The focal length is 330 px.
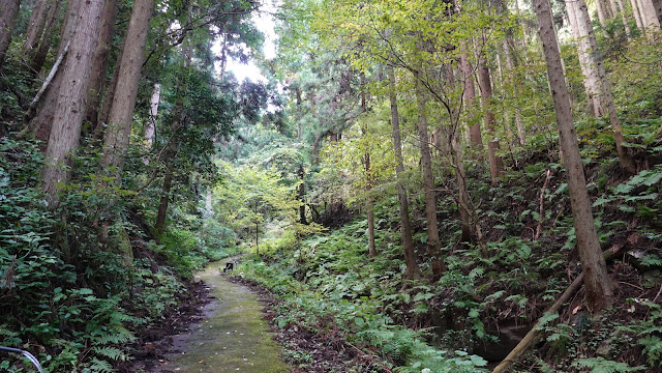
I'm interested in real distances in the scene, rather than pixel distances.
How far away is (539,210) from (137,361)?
27.0 feet

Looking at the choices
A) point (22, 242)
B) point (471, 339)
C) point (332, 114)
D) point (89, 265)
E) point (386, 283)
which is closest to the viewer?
point (22, 242)

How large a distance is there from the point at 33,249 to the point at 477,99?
7.95m

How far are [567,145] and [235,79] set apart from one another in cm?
1282

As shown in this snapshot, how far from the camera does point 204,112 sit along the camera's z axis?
9.46 metres

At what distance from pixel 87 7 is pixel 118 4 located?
3.33 meters

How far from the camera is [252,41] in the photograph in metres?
11.2

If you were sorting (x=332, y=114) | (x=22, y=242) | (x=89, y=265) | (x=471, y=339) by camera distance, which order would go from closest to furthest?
(x=22, y=242), (x=89, y=265), (x=471, y=339), (x=332, y=114)

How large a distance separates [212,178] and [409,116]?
581 cm

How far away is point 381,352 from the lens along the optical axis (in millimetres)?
4898

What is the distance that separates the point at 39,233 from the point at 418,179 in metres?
8.15

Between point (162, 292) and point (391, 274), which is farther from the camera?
point (391, 274)

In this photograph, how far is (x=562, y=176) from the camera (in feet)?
25.7

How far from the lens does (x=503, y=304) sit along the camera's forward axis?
20.4 feet

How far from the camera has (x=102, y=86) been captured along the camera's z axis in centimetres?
794

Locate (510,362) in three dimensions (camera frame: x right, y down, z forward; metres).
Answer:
(2.74, 2.68, 5.07)

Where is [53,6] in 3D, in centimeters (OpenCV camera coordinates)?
(-776, -501, 927)

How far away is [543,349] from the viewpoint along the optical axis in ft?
16.4

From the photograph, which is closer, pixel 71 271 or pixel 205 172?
pixel 71 271

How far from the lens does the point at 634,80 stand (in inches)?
366

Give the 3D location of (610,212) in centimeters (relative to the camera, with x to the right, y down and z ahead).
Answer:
(519, 49, 615)

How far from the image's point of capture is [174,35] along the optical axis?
28.3 feet

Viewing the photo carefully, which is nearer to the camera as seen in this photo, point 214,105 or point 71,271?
point 71,271
